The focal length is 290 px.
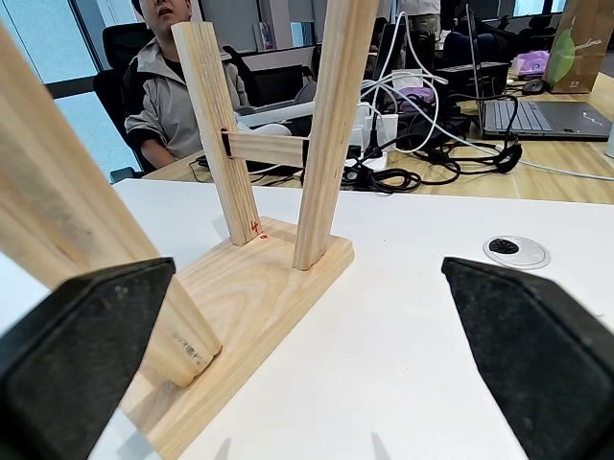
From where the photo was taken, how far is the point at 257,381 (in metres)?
0.215

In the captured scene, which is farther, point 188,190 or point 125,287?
point 188,190

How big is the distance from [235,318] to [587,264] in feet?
1.067

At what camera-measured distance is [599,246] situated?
0.289 m

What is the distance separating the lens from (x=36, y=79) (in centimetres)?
9.1

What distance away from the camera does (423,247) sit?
1.063 feet

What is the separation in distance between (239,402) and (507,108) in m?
0.920

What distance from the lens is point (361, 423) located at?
182 mm

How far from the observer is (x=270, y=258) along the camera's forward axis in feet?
0.991

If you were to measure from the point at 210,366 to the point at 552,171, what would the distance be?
563 millimetres

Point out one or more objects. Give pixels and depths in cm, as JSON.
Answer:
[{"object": "seat board", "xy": [259, 287], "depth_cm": 26.5}]

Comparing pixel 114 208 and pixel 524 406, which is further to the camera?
pixel 114 208

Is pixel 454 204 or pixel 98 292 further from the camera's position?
pixel 454 204

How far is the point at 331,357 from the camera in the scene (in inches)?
8.77

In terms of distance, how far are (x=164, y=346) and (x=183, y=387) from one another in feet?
0.163

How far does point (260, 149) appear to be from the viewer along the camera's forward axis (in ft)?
0.857

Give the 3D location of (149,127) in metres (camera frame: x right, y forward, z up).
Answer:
(-0.563, 1.044, 0.427)

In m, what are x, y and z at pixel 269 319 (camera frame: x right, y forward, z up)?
(-0.030, 0.233, -0.058)
